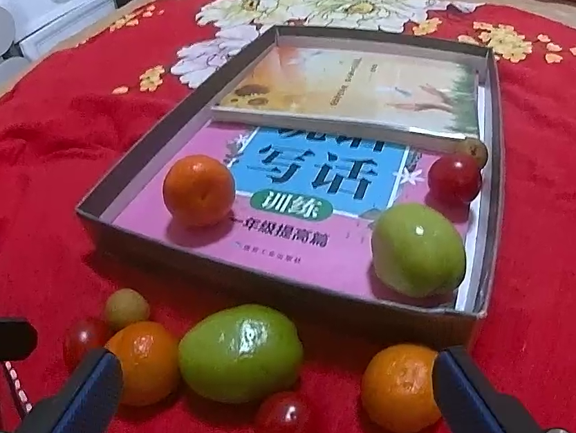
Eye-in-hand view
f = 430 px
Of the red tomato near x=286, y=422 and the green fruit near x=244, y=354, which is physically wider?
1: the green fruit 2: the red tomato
1

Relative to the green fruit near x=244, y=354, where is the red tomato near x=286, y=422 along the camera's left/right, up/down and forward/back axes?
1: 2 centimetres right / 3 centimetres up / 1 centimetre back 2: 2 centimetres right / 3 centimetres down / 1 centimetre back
2

